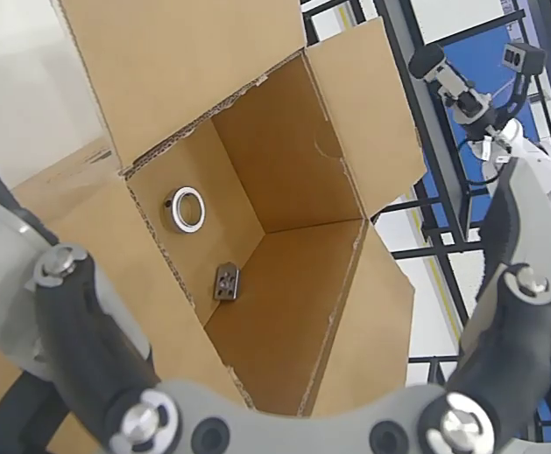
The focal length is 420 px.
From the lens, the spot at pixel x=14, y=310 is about 0.3 ft away.
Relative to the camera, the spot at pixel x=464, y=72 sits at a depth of 8.9 ft.
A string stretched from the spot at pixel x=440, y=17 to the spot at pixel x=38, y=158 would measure 9.8 ft.
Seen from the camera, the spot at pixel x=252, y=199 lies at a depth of 1.9 ft.
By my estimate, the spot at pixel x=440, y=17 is 8.6 ft from the camera.
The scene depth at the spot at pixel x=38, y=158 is 1.1 ft.
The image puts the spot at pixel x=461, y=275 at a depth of 11.3 ft.
